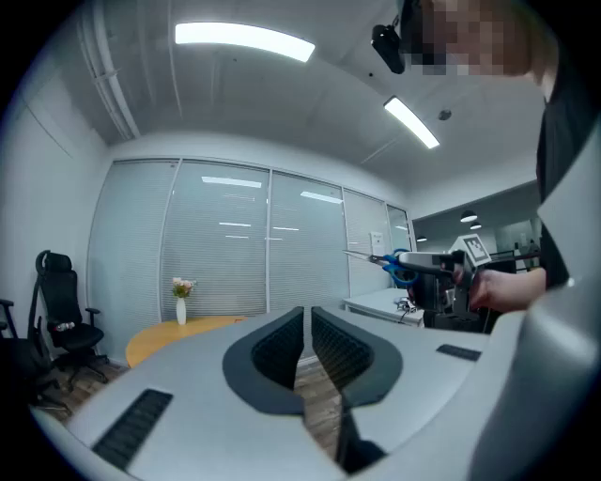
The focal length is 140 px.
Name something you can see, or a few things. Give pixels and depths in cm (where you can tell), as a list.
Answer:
- scissors (393, 264)
- tabletop (174, 332)
- vase (180, 309): 80.8 cm

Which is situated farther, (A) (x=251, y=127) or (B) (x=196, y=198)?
(A) (x=251, y=127)

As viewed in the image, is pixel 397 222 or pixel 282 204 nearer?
pixel 282 204

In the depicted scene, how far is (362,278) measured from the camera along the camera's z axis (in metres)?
1.875

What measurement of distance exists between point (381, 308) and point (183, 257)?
195.4 cm

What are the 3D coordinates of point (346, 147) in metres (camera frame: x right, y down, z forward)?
(0.819, -1.694, 2.292)

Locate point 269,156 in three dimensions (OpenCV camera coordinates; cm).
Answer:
(-40.8, -107.2, 165.2)

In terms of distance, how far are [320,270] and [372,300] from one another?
0.730m

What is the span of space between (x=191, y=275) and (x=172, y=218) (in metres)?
0.603

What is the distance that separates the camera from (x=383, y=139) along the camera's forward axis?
2300mm

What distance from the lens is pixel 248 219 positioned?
143.2cm

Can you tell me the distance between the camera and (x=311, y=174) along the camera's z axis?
1862 mm

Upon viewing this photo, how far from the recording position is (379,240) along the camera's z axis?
217.7 cm

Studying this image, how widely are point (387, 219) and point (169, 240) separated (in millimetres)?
3157

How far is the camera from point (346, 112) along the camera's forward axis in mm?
1882

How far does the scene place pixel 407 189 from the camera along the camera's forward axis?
3.014 m

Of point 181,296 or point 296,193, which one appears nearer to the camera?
point 181,296

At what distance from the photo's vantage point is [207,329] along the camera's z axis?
79.9 centimetres
